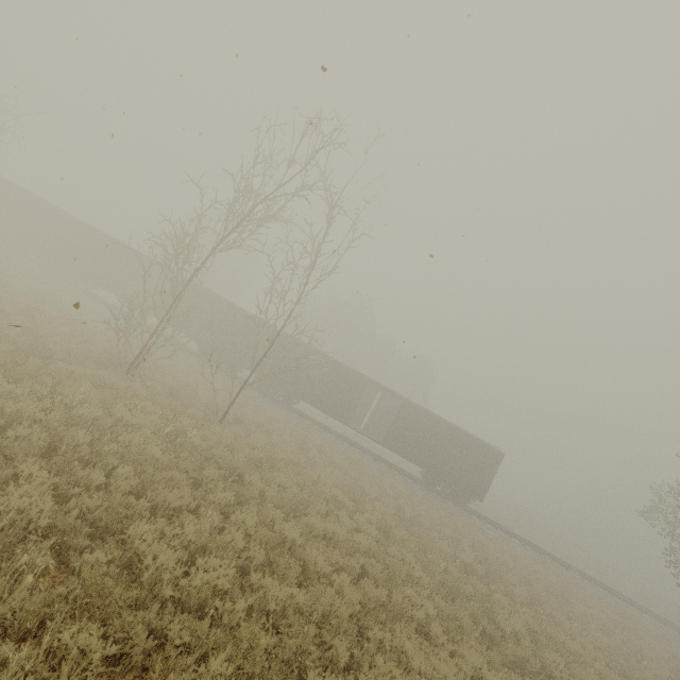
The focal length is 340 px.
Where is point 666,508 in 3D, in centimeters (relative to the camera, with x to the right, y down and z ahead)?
(1776, 916, 1848)

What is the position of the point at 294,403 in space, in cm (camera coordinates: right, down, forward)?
(-337, 472, 2536)

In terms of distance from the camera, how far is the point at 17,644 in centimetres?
318

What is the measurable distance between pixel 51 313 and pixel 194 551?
48.3 ft

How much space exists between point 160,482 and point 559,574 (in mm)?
25711

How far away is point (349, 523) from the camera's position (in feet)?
33.9

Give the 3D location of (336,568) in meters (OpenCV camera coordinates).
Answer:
(-0.09, 5.32, 7.90)

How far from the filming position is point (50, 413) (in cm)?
679

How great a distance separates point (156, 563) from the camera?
14.7 feet

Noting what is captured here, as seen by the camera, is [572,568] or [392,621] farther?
[572,568]

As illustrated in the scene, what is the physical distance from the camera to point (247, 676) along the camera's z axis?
13.6ft

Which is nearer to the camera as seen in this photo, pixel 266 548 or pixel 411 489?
pixel 266 548

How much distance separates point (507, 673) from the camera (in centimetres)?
693

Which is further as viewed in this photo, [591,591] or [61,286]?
[61,286]

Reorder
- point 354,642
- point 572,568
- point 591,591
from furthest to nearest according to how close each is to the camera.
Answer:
point 572,568 → point 591,591 → point 354,642

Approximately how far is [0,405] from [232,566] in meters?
5.14

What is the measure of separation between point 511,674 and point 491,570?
255 inches

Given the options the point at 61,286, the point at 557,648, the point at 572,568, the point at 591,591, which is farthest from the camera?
the point at 61,286

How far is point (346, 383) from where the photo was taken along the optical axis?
2469 centimetres
